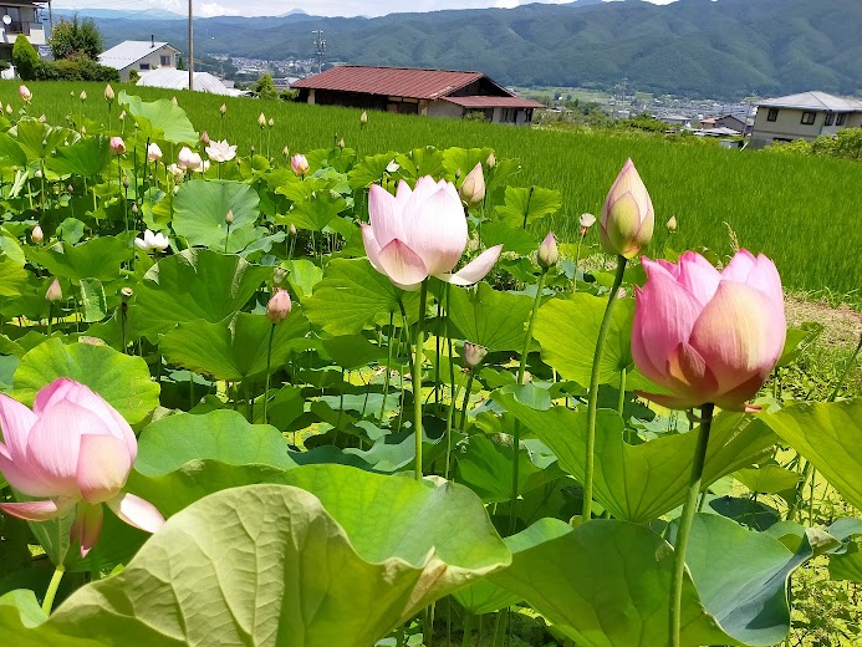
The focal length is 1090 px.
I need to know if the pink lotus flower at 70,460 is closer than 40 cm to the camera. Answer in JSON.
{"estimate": false}
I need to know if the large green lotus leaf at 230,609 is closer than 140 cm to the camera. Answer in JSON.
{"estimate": true}
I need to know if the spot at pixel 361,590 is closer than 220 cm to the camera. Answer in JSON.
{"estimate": true}
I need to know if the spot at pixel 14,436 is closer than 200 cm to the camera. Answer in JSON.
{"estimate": true}
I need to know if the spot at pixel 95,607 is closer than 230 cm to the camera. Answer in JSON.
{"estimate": true}
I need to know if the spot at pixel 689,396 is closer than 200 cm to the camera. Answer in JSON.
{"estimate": true}
